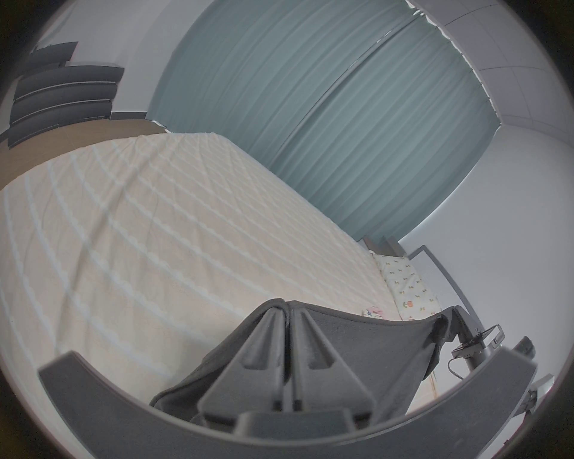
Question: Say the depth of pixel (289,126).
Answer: 47.0 inches.

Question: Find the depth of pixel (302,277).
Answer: 19.5 inches.

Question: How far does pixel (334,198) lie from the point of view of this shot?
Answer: 58.2 inches.

